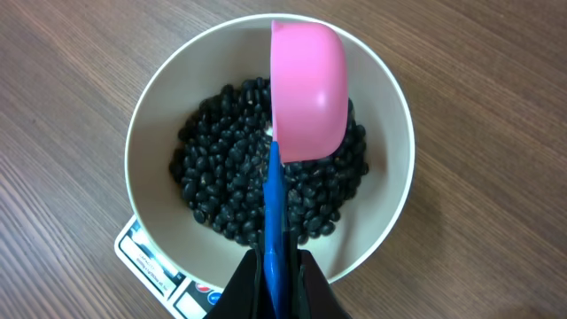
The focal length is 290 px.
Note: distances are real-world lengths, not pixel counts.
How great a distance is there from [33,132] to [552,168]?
500mm

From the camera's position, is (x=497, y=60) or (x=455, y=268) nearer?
(x=455, y=268)

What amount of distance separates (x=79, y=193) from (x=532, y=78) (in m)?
0.440

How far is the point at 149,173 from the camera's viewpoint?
186 millimetres

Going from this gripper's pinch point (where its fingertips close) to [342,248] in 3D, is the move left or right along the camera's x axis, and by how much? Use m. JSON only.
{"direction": "right", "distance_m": 0.038}

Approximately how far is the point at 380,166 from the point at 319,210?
0.052 meters

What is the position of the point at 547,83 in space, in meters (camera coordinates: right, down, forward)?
(0.233, -0.066, 0.249)

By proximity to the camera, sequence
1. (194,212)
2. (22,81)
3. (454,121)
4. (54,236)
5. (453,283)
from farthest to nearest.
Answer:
(22,81) → (54,236) → (454,121) → (453,283) → (194,212)

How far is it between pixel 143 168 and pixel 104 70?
0.650 feet

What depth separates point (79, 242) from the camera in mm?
276

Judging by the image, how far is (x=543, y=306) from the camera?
8.46 inches

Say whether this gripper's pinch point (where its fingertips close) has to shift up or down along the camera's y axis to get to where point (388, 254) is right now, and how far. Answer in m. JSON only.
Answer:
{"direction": "down", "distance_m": 0.044}

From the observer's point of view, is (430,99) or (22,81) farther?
(22,81)

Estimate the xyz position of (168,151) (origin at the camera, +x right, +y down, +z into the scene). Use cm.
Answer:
(-8.0, -0.6, 20.6)

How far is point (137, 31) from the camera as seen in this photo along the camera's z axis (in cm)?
31.9

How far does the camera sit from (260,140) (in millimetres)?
219

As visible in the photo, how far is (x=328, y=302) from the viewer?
6.2 cm

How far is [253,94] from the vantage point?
0.717ft

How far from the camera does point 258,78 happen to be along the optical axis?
0.224 meters

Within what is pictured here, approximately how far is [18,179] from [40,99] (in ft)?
0.295

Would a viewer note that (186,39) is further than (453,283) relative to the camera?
Yes

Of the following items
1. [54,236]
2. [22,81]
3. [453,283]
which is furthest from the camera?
[22,81]

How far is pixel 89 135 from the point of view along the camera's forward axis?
29.9 centimetres

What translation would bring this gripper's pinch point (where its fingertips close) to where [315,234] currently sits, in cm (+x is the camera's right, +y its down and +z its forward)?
(2.5, 1.8, 10.8)

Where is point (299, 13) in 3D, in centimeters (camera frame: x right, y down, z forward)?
(1.9, -15.0, 29.6)

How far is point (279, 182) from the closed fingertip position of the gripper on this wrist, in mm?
27

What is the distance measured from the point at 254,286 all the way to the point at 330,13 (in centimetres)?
29.1
